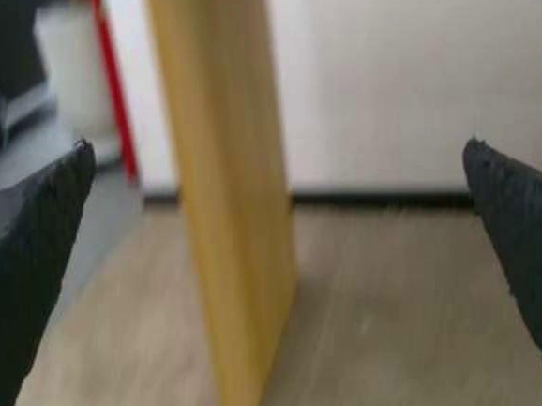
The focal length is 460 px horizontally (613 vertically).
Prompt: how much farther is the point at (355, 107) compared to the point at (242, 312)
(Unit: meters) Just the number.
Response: 0.427

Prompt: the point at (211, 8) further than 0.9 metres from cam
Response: Nope

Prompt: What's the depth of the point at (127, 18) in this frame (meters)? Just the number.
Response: 1.251

